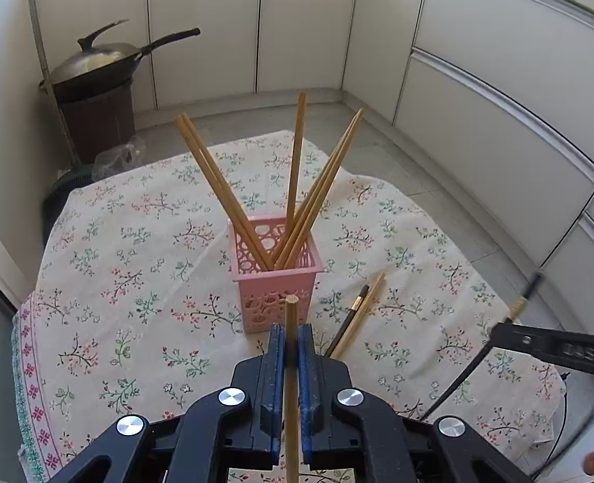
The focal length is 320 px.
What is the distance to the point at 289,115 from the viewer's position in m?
1.301

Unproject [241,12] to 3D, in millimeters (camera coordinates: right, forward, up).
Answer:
(-198, 958, 839)

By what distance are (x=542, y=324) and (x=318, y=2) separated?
4.415ft

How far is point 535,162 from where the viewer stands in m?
0.644

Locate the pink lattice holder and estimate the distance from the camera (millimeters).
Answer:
(276, 279), 274 millimeters

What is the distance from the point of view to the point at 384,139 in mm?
1240

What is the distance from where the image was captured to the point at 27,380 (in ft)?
0.819

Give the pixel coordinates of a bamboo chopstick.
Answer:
[292, 401]

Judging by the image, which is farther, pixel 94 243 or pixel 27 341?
pixel 94 243

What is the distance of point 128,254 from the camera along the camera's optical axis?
1.280 feet

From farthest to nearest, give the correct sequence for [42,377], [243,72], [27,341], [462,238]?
[243,72] > [462,238] > [27,341] > [42,377]

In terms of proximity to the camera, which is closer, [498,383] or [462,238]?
[498,383]

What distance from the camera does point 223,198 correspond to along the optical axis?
29.4 centimetres

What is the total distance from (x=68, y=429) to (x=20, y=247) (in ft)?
1.850

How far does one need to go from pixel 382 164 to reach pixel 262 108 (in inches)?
22.95

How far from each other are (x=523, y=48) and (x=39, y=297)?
3.560 ft

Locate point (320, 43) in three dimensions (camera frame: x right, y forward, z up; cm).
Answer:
(9.9, 117.3, 82.7)

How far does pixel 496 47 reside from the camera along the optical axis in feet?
2.059

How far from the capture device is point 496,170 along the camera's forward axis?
2.536ft
